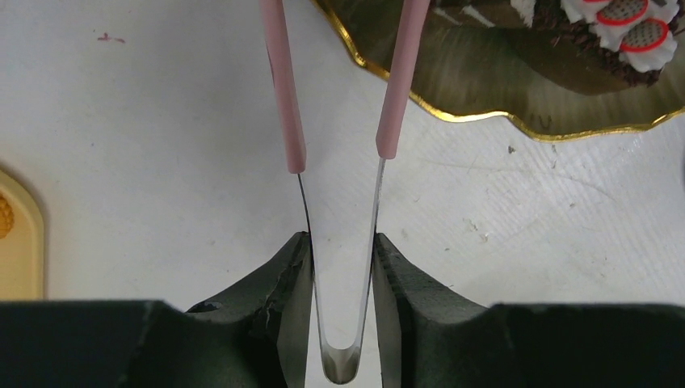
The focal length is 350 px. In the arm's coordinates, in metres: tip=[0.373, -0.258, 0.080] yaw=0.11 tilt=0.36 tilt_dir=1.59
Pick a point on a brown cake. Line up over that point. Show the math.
Brown cake: at (598, 44)
Going straight down, the gripper lands at: (342, 180)
Error right in the image: about 0.084 m
Error up in the image: about 0.077 m
Image right, in the arm's axes = (cos(yaw), sin(yaw)) = (cos(0.11), sin(0.11)) = (0.994, 0.110)
Image up, in the arm's axes = (-sin(yaw), cos(yaw)) = (-0.110, 0.994)
Move = error right * image right + error up * image up = 0.084 * (0.994, 0.110) + 0.077 * (-0.110, 0.994) = (0.075, 0.086) m
New position = tip + move = (0.373, -0.258) + (0.075, 0.086) = (0.448, -0.172) m
Distance to move = sqrt(0.075^2 + 0.086^2) = 0.114 m
Lined up to begin with (within 0.02 m)? 0.114 >= 0.02, so no
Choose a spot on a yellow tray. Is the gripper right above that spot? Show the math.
Yellow tray: at (22, 238)
Going straight down, the gripper lands at: (342, 180)
Error right in the image: about -0.194 m
Error up in the image: about -0.035 m
Image right, in the arm's axes = (cos(yaw), sin(yaw)) = (cos(0.11), sin(0.11)) = (0.994, 0.110)
Image up, in the arm's axes = (-sin(yaw), cos(yaw)) = (-0.110, 0.994)
Move = error right * image right + error up * image up = -0.194 * (0.994, 0.110) + (-0.035) * (-0.110, 0.994) = (-0.189, -0.056) m
New position = tip + move = (0.373, -0.258) + (-0.189, -0.056) = (0.184, -0.314) m
Distance to move = sqrt((-0.189)^2 + (-0.056)^2) = 0.197 m
Lined up (within 0.02 m)? 0.197 >= 0.02, so no
